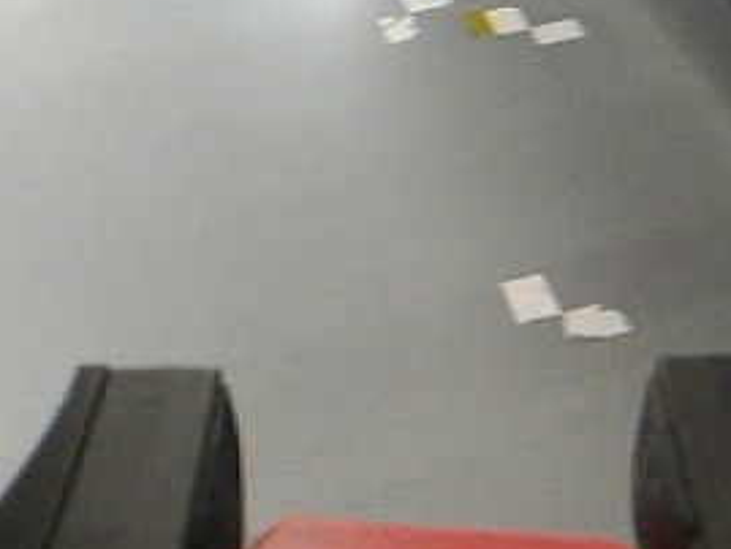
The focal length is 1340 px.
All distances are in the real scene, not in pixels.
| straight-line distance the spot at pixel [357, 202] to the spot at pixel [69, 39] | 0.62 metres |
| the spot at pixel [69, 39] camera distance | 2.02 metres |
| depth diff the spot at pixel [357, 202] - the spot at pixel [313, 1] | -0.35 metres |
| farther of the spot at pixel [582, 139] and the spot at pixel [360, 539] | The spot at pixel [582, 139] |
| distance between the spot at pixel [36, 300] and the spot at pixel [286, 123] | 0.40 metres |
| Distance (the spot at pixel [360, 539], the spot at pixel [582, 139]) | 1.62 metres |
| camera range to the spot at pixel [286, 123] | 1.79 metres |
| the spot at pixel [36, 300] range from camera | 1.61 metres |
